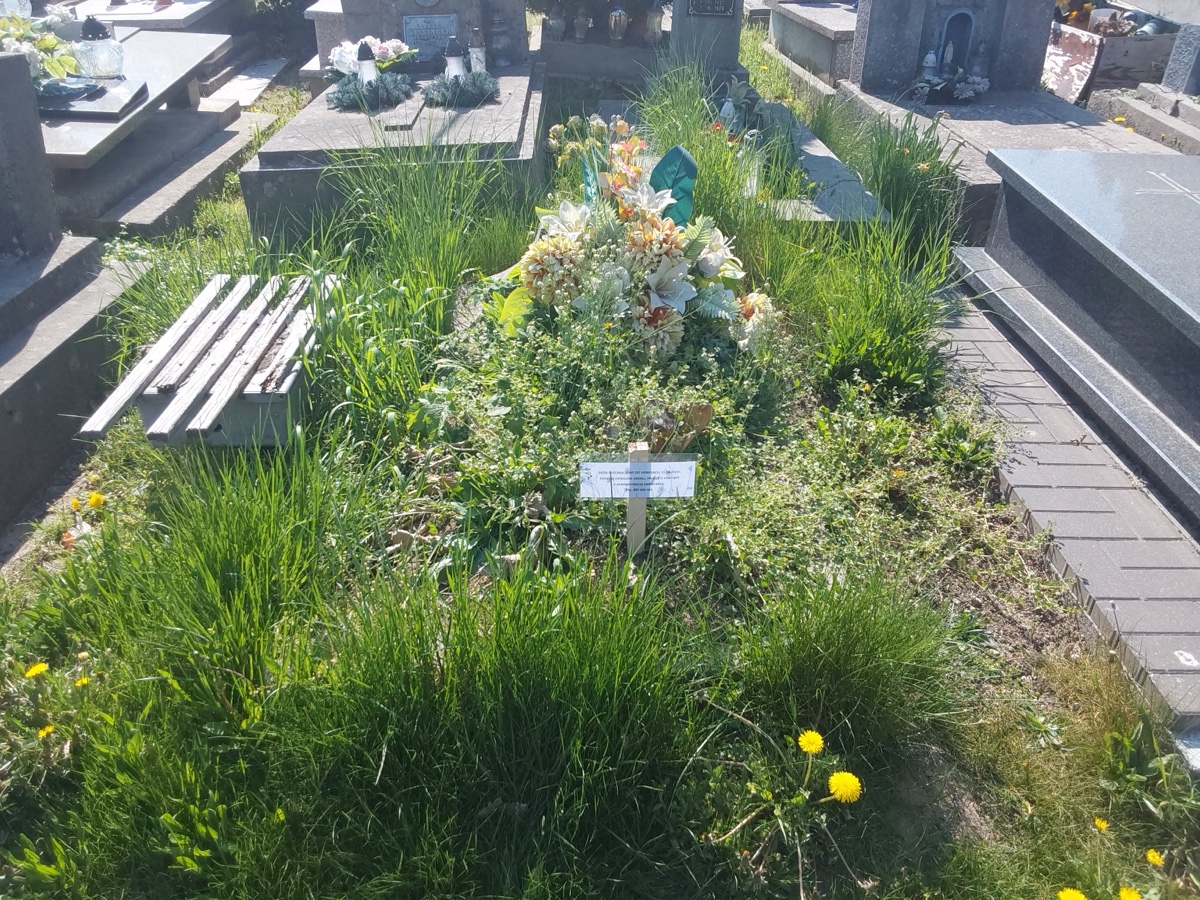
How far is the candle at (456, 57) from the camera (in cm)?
445.2
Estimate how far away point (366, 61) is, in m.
4.40
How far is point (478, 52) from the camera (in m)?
4.75
